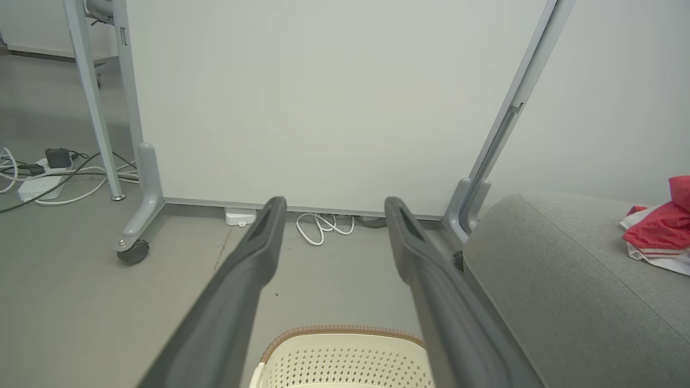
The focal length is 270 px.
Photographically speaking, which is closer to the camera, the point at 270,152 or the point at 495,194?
the point at 270,152

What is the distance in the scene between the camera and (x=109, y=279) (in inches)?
22.98

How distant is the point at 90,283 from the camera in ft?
1.854

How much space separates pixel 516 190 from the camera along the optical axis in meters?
0.932

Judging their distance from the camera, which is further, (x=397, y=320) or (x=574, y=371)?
(x=397, y=320)

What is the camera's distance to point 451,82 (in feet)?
2.304

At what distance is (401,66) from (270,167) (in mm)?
446

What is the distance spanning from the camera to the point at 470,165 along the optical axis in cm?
84.9

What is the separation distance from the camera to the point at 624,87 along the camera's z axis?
0.765 meters

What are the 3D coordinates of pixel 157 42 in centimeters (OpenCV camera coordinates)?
(-41.9, -32.2, 56.1)

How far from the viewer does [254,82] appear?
631 millimetres

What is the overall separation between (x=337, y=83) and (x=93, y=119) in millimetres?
703

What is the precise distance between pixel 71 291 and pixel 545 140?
1.344m

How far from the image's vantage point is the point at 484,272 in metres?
0.621

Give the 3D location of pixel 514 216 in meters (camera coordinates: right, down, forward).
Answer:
(0.376, 0.065, 0.578)

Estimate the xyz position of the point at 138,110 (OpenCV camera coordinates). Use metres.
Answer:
(-0.510, -0.189, 0.627)

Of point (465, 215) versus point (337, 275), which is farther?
point (465, 215)

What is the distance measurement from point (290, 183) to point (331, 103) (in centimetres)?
26.6

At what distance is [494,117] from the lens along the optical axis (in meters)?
0.773

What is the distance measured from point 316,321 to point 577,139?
3.251ft

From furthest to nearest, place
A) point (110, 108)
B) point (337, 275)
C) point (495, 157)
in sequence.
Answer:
point (110, 108), point (495, 157), point (337, 275)

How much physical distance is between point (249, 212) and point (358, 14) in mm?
634

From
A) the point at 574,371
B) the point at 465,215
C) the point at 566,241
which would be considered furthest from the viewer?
the point at 465,215
